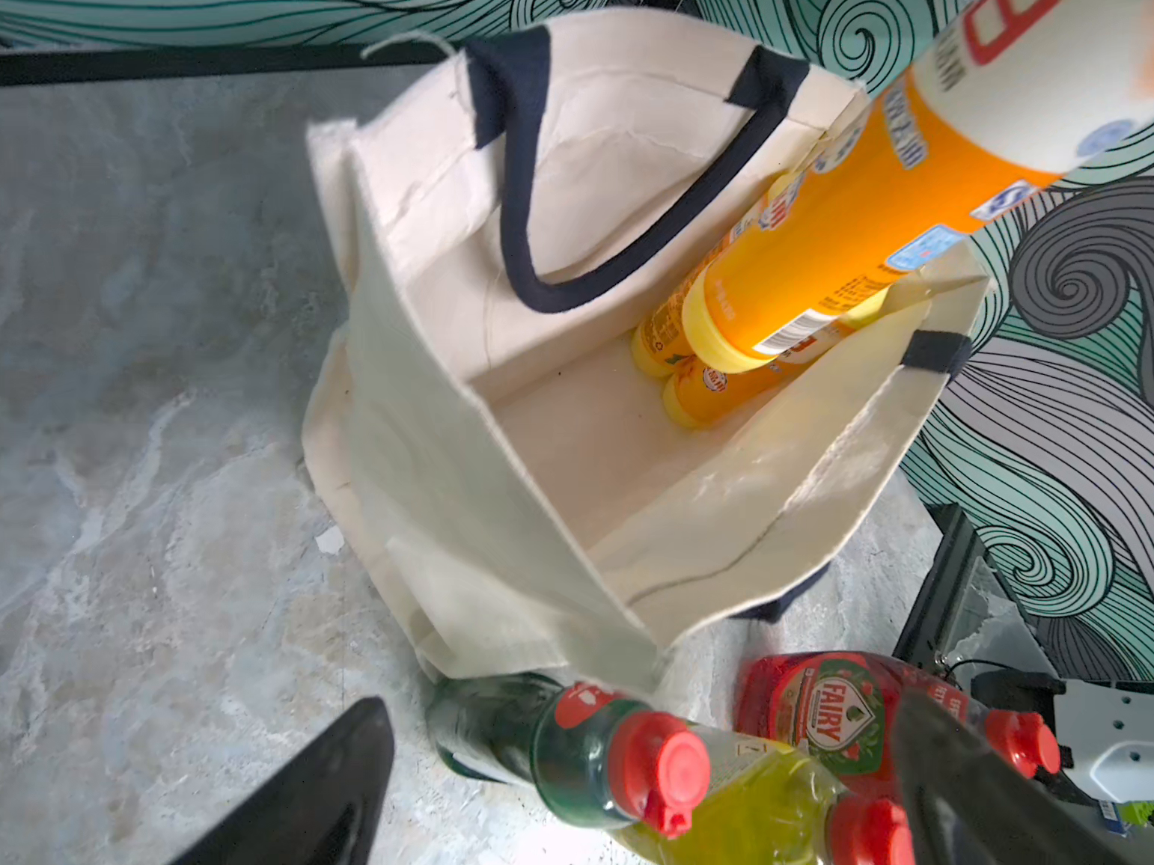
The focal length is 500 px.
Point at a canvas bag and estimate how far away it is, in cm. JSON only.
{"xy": [557, 530], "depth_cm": 11.4}
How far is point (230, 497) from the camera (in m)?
0.28
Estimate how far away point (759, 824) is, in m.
0.23
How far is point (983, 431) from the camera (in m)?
0.64
